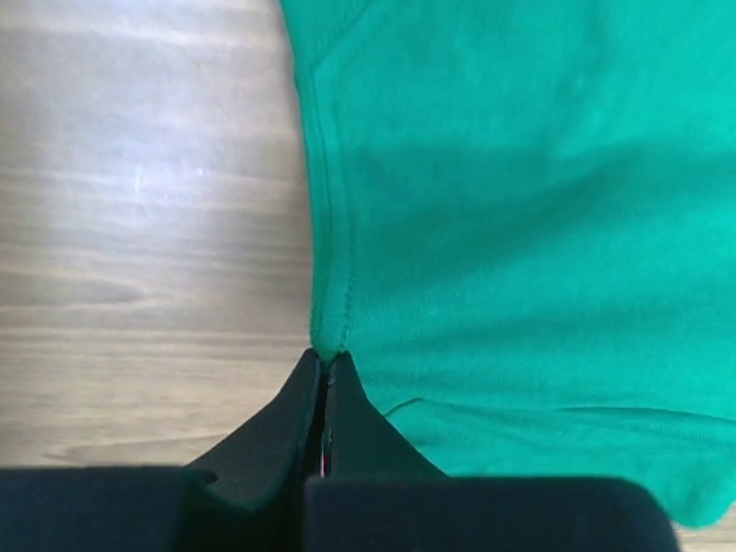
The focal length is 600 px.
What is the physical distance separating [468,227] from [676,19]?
0.281ft

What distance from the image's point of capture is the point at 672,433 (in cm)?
24.4

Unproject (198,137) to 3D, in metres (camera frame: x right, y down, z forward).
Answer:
(-0.051, -0.042, 0.180)

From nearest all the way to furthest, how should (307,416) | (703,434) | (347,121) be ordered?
1. (307,416)
2. (347,121)
3. (703,434)

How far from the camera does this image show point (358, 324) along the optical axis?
0.653ft

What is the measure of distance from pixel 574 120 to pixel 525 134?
0.051 feet

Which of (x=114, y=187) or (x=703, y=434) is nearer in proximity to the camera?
(x=114, y=187)

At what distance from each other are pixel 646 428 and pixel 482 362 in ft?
0.271

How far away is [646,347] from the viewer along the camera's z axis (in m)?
0.223

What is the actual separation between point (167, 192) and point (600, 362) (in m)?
0.163

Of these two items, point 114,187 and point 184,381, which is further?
point 184,381

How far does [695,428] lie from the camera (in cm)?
24.3

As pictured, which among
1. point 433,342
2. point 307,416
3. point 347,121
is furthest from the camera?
point 433,342

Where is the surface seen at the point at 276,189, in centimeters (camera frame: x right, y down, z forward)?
(-2.9, -2.7, 19.0)

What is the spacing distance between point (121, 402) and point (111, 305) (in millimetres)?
41

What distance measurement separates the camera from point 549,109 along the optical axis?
0.610ft

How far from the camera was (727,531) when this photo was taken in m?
0.291

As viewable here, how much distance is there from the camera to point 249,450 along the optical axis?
0.272 feet

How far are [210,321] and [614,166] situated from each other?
144mm

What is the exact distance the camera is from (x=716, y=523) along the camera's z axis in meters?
0.287

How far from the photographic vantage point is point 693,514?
10.72 inches

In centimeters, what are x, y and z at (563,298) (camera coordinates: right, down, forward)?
(6.8, 0.8, 20.9)

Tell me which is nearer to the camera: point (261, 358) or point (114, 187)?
point (114, 187)
